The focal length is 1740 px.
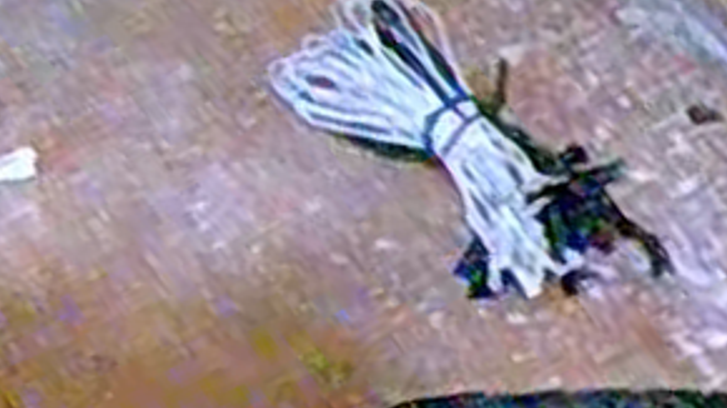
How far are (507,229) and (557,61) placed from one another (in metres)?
0.17

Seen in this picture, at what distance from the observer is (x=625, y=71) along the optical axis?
74.8 cm

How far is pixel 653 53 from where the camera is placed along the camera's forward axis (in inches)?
29.71

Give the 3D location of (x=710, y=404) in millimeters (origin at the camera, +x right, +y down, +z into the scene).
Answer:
(113, 65, 574)

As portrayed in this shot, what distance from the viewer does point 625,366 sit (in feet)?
2.01

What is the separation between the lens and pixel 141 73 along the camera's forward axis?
68.2 cm

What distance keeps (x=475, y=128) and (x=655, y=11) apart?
181 mm

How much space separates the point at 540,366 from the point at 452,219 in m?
0.06

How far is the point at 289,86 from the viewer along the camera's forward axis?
0.65 m

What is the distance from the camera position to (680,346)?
62.1 cm

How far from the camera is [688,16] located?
0.78 m

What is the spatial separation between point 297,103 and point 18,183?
0.11 metres

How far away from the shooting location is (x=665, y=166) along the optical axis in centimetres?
69.5

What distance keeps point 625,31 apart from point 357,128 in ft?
0.57

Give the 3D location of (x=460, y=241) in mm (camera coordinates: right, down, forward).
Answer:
(35, 14, 633)

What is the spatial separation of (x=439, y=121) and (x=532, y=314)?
0.08 metres

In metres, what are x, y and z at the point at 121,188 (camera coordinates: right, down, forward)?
(-0.090, -0.006, 0.646)

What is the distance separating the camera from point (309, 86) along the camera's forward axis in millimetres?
645
